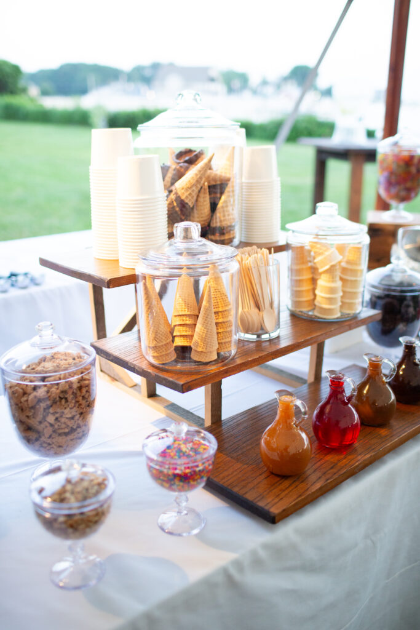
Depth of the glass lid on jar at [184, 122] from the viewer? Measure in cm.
163
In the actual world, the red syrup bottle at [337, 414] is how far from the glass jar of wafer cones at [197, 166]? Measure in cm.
54
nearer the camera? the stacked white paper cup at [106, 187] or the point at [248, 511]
point at [248, 511]
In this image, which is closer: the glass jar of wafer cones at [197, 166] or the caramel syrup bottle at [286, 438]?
caramel syrup bottle
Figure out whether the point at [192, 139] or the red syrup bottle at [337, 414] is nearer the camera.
red syrup bottle at [337, 414]
